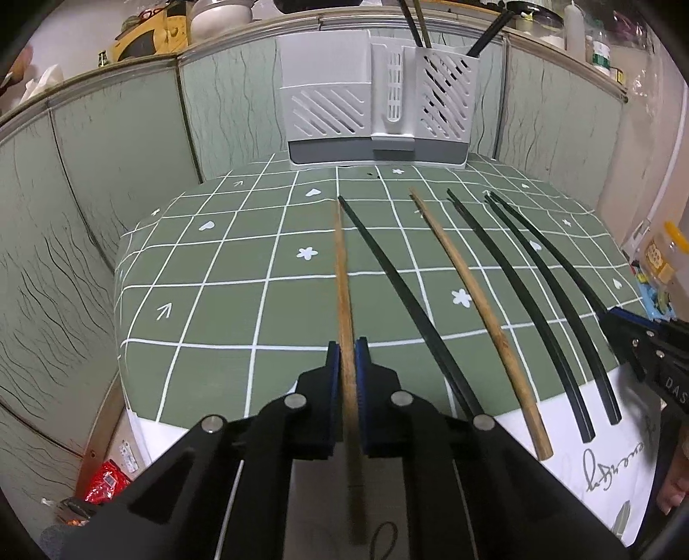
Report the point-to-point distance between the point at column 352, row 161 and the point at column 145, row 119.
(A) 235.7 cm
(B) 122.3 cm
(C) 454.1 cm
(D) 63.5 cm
D
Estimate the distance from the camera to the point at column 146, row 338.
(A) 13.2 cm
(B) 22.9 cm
A
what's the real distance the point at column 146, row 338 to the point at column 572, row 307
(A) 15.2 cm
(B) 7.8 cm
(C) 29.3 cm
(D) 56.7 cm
C
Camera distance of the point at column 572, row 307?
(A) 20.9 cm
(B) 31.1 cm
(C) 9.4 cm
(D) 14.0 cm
D
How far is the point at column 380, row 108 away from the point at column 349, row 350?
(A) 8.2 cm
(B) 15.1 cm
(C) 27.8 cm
C
